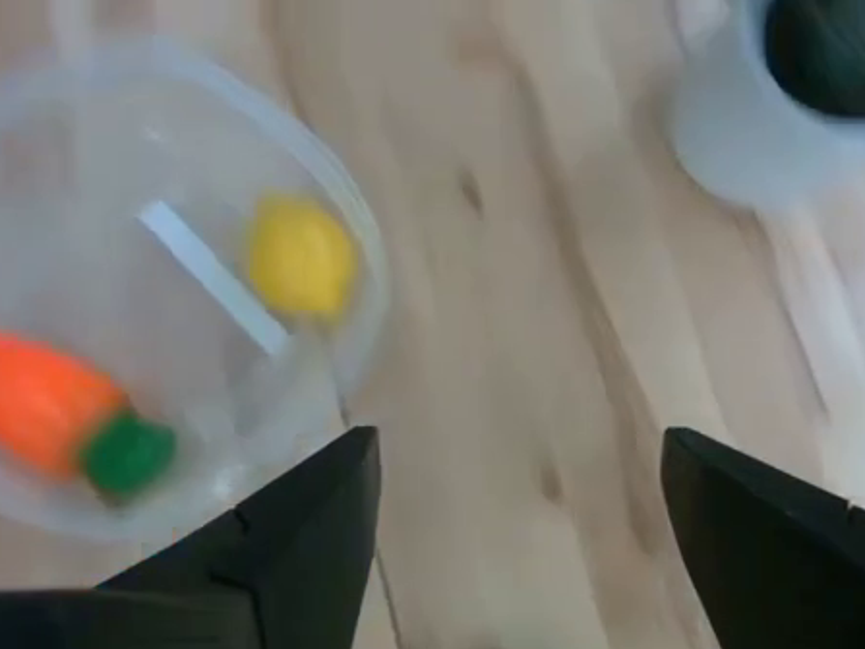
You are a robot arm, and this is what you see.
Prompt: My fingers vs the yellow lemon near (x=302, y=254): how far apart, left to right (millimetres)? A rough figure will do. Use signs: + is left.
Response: 79

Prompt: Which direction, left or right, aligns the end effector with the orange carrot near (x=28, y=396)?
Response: left

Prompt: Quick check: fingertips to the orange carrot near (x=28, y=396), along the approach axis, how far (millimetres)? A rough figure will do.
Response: 103

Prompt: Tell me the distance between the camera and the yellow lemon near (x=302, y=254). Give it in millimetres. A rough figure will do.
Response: 244

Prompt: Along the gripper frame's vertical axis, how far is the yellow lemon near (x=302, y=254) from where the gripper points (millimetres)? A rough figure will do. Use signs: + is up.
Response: 3

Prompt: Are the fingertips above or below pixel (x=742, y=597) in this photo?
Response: above

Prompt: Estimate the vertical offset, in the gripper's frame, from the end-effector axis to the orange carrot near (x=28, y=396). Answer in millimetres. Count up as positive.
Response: -38

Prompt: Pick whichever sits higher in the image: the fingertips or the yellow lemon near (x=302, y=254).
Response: the yellow lemon near (x=302, y=254)

